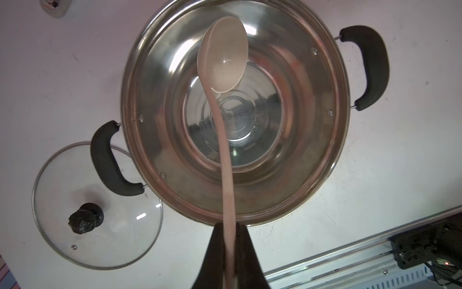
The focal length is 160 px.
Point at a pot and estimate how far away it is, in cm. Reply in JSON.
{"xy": [286, 107], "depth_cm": 30.2}
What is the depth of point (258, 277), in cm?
6.0
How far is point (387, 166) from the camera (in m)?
0.321
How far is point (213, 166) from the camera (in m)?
0.302
